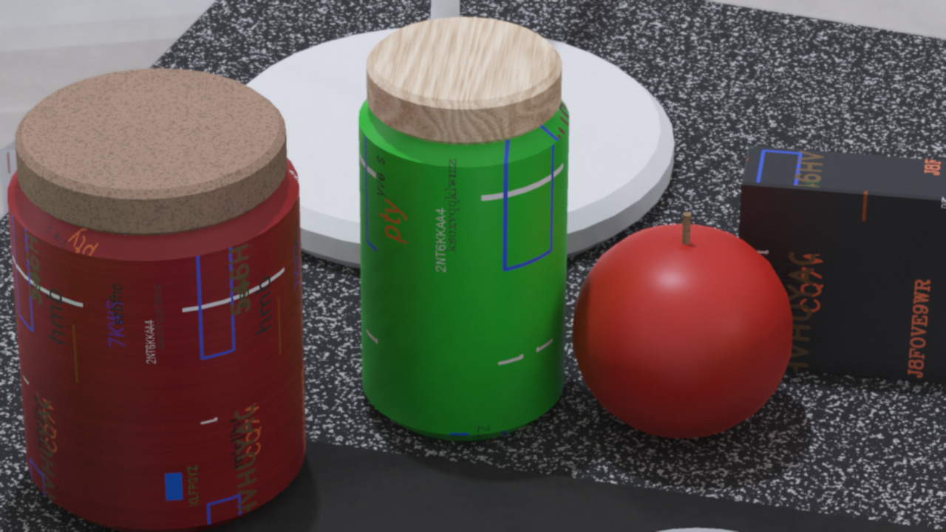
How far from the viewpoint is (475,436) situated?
41.91 inches

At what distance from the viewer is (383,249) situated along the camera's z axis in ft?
3.416

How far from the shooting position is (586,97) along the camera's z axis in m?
1.231

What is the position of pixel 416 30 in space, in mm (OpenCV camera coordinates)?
(-17, -72, 1047)

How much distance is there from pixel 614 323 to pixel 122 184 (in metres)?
0.167

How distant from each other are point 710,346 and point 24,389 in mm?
206

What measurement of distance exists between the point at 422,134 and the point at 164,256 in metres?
0.094

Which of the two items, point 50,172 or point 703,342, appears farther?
point 703,342

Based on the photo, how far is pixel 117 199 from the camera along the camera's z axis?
0.960 metres

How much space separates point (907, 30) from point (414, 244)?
1.694m

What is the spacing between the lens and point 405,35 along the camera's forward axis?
1.044 metres

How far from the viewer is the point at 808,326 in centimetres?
109.6

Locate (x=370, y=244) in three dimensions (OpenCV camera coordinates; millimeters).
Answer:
(-31, -7, 1047)

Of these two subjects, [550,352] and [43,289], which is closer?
[43,289]

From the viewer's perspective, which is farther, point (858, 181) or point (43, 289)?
point (858, 181)

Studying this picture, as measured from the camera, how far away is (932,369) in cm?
109.7

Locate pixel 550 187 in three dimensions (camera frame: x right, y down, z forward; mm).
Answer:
(24, -24, 1033)

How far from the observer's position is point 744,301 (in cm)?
103.9

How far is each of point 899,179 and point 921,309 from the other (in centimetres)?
4.3

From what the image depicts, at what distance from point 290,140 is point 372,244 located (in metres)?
0.164

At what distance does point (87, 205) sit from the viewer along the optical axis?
0.964 metres
